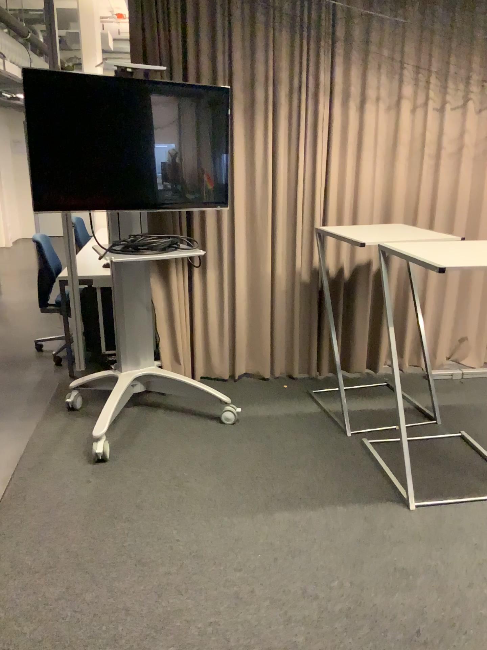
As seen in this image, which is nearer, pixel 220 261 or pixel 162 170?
pixel 162 170

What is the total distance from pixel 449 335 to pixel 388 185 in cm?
117

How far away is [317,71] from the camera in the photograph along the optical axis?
3.25 m

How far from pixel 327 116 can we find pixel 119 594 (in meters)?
2.79

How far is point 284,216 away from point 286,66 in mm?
892

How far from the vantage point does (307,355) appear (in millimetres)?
3840

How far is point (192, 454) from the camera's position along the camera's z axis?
284cm

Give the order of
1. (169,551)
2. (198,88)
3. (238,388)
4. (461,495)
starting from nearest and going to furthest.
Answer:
(169,551)
(461,495)
(198,88)
(238,388)

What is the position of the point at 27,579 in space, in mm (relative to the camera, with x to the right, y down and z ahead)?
(-794, 965, 1997)

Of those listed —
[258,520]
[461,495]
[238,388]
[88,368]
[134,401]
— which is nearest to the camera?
[258,520]

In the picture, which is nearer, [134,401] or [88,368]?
[134,401]

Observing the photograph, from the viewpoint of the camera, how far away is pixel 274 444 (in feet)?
9.69

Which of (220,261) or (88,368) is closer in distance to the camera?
(220,261)

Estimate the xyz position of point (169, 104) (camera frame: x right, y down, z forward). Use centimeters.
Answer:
(-38, -113, 285)

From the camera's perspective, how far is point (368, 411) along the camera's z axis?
10.8 ft

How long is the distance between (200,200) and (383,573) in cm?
208

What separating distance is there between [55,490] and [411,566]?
5.21 ft

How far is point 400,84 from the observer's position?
11.0 ft

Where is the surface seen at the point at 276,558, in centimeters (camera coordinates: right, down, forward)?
(13, 94, 210)

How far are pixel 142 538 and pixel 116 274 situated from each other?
1582 mm

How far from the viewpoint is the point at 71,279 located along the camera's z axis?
3.61 m

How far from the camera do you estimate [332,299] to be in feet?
12.0

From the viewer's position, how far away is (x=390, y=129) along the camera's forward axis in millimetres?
3410
